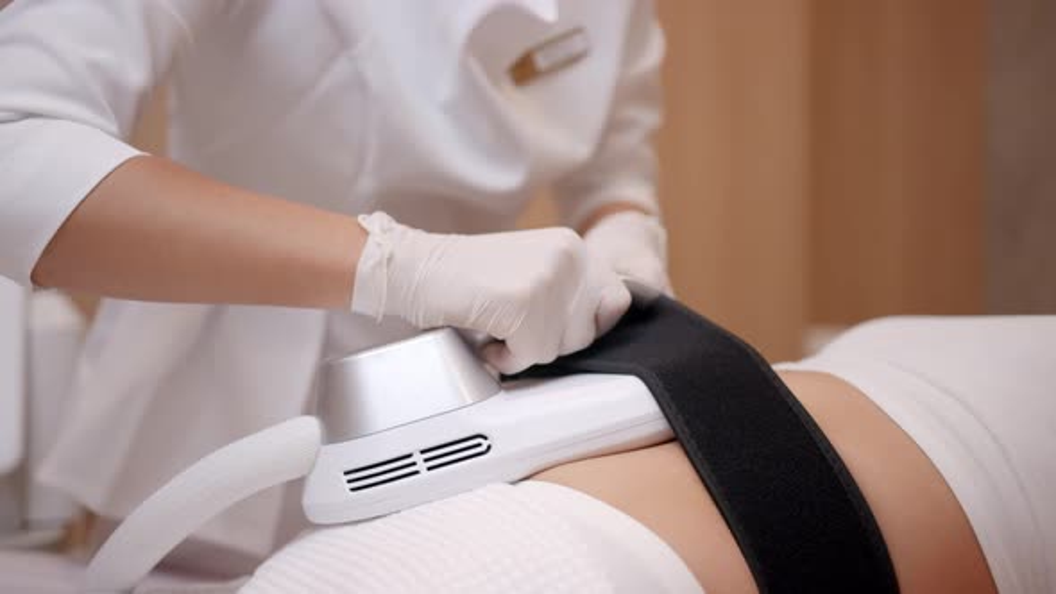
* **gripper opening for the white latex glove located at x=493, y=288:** 3 in.
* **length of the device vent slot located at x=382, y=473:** 2 in.
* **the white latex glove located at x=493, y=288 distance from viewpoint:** 38 in.
